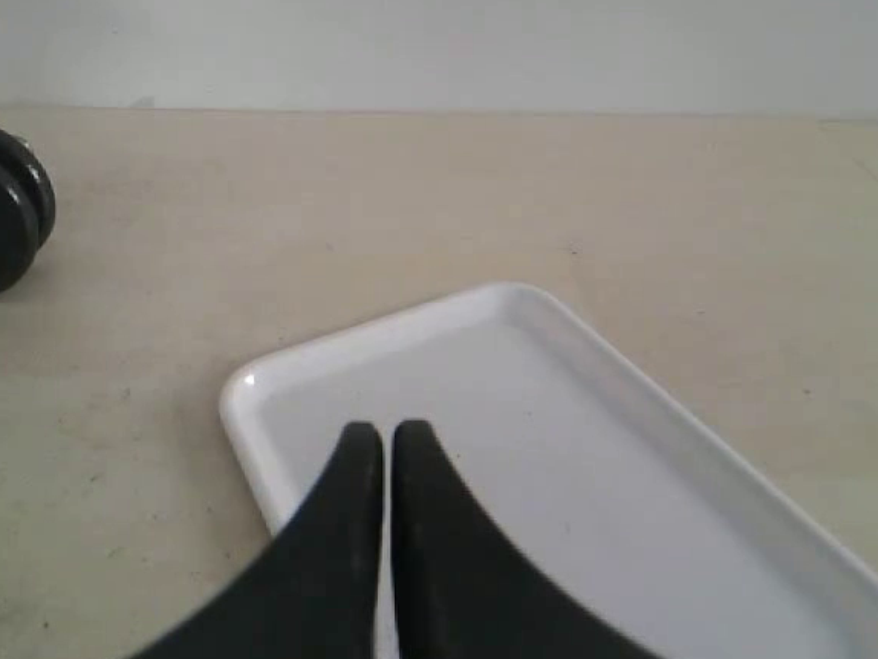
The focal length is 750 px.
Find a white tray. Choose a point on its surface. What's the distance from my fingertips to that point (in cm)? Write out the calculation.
Where the fingertips would meet: pixel (392, 470), depth ≈ 12.0 cm
White tray: pixel (604, 479), depth ≈ 33.9 cm
Ahead = object depth - fingertip depth = 33.9 - 12.0 = 21.9 cm
Right of the fingertips ≈ 9.4 cm
Down from the fingertips ≈ 6.2 cm
Total distance = √(ahead² + right² + down²) = √(21.9² + 9.4² + 6.2²) = 24.6 cm
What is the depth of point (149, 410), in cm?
37.0
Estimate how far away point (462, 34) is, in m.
0.62
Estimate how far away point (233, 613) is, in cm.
6.7
